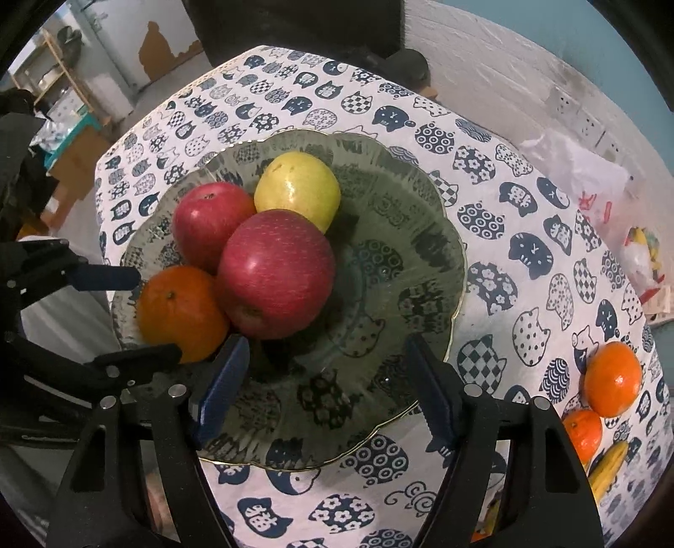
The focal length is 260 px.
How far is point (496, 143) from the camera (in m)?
0.193
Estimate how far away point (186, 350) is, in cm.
14.0
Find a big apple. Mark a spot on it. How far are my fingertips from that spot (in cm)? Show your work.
Where the fingertips would meet: pixel (328, 344), depth ≈ 12.9 cm
Big apple: pixel (276, 274), depth ≈ 12.4 cm
Forward = object depth - fingertip depth = 12.4 - 12.9 = -0.5 cm
Right of the fingertips ≈ -2.5 cm
Down from the fingertips ≈ -3.6 cm
Distance = √(forward² + right² + down²) = √((-0.5)² + (-2.5)² + (-3.6)²) = 4.4 cm
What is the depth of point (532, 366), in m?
0.132
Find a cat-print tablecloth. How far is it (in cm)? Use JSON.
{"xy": [526, 210], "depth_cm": 16.7}
